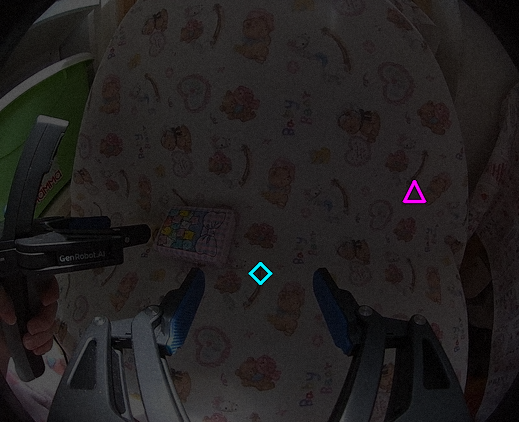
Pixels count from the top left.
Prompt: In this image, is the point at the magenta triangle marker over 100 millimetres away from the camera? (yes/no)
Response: Yes

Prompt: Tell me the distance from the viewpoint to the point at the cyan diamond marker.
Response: 177 millimetres

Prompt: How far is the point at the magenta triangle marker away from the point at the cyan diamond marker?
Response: 177 millimetres

